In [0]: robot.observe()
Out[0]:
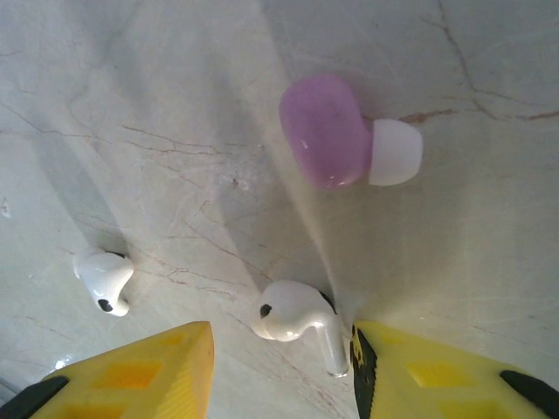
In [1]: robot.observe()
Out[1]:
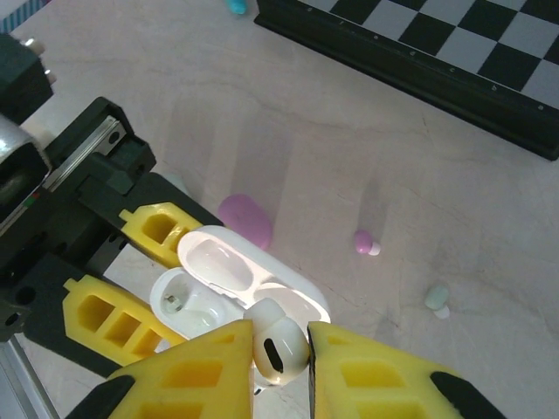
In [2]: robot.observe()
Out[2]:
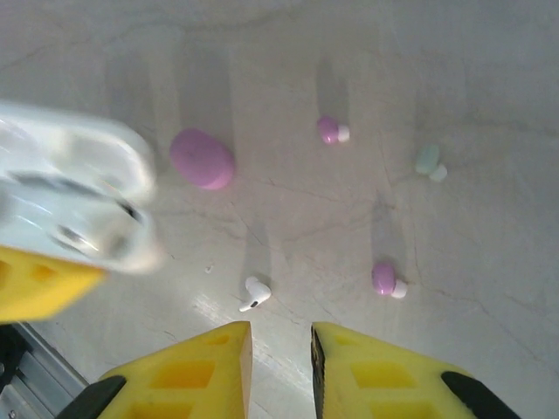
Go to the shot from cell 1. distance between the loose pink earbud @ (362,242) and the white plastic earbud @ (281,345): 233 millimetres
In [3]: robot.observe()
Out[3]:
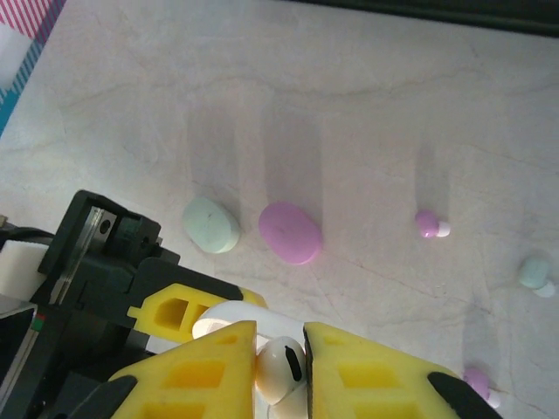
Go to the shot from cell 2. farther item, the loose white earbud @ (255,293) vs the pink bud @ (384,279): the loose white earbud
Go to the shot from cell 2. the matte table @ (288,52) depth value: 294 millimetres
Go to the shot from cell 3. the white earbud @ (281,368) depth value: 87 millimetres
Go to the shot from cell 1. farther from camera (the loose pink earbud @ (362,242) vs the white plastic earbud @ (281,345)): the loose pink earbud
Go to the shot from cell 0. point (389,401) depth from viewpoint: 62 millimetres
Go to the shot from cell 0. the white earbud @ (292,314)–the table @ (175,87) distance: 64 millimetres
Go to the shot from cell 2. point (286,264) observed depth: 274 millimetres
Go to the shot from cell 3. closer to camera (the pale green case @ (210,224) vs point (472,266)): point (472,266)
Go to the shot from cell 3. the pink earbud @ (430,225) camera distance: 259 millimetres
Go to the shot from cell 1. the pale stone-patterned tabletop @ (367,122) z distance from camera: 354 millimetres
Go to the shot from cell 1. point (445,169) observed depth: 326 millimetres
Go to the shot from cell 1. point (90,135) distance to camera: 136 millimetres
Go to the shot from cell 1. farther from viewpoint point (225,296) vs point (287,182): point (287,182)
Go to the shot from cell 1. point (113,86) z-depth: 426 millimetres
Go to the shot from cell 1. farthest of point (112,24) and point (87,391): point (112,24)
